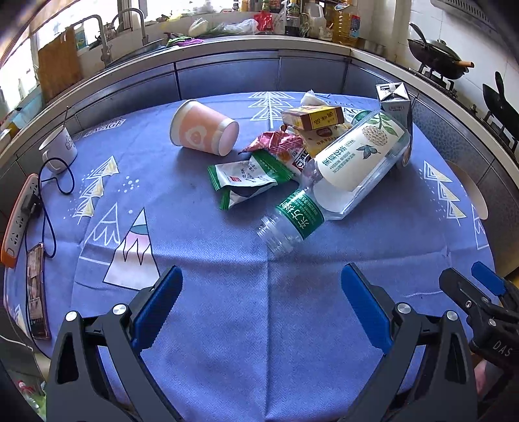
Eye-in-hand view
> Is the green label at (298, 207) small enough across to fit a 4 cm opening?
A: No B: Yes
B
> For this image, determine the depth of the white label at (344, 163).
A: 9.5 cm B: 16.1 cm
B
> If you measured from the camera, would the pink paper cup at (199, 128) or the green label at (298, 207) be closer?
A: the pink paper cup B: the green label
B
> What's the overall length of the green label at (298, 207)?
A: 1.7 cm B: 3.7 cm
B
